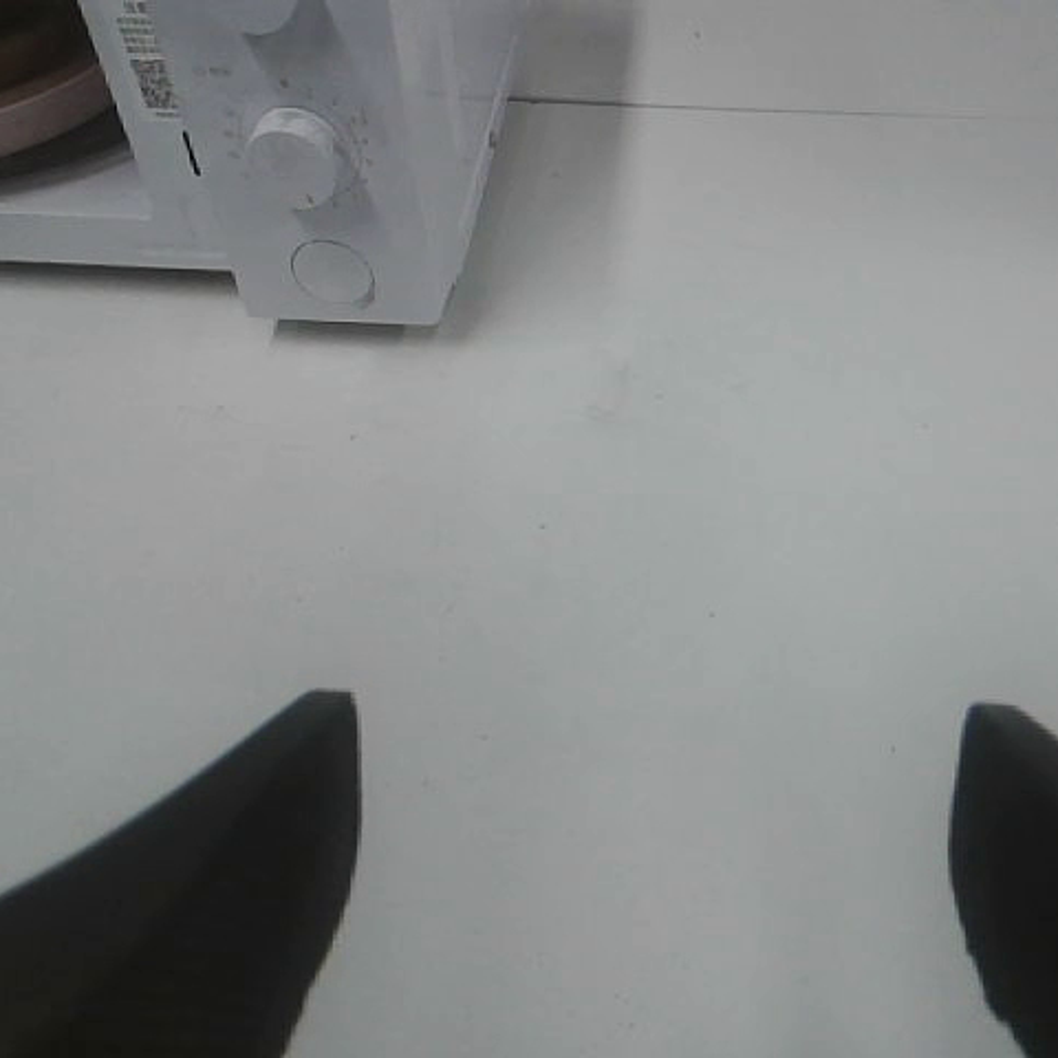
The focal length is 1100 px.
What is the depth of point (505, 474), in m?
0.474
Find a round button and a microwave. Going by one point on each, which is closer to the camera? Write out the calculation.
Round button: pixel (331, 274), depth ≈ 50.2 cm
Microwave: pixel (298, 148), depth ≈ 43.9 cm
Compare the depths: 43.9 < 50.2
Closer: microwave
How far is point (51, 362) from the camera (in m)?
0.520
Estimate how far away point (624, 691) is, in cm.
40.0
